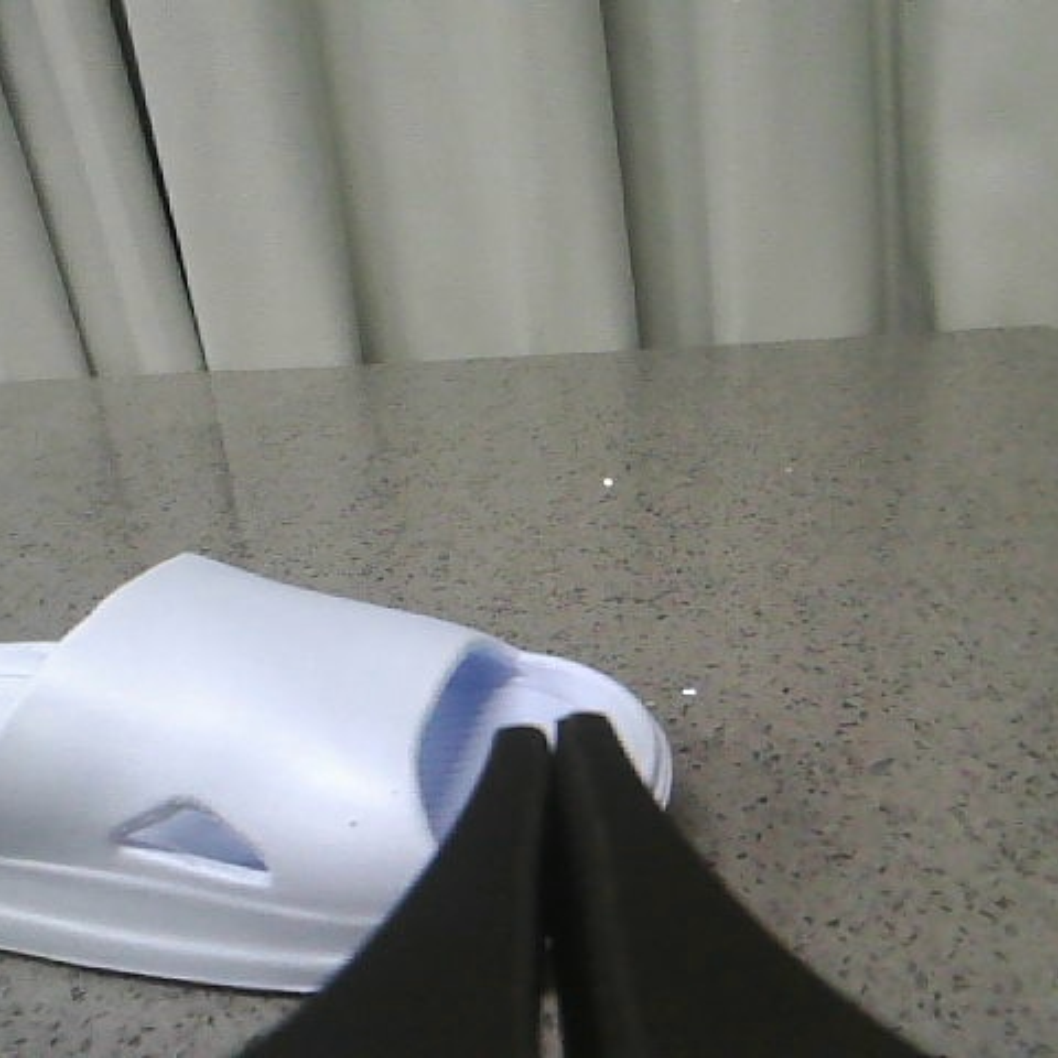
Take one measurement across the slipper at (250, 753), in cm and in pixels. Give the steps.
Real span ≈ 9.0 cm
Edges: (218, 982), (275, 583)
Span in the image = √((275 - 218)² + (982 - 583)²) = 403 px
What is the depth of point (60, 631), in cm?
36.4
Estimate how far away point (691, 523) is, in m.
0.40
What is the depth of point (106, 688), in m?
0.21
